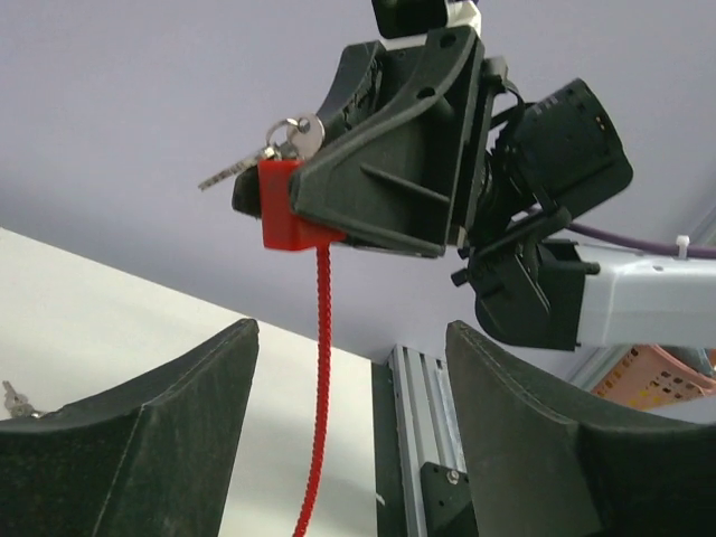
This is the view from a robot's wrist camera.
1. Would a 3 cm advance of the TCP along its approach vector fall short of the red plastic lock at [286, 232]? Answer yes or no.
No
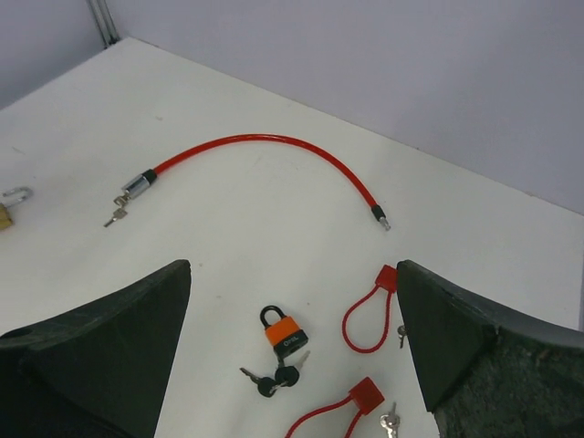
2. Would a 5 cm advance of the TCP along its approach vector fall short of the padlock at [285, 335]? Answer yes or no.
Yes
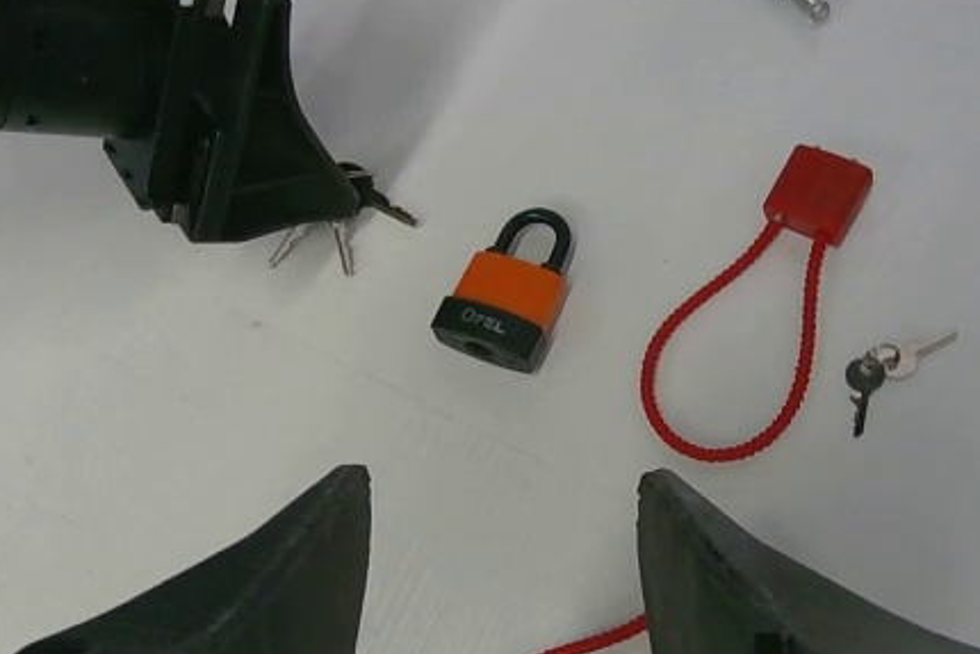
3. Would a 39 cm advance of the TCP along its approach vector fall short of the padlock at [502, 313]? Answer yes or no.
No
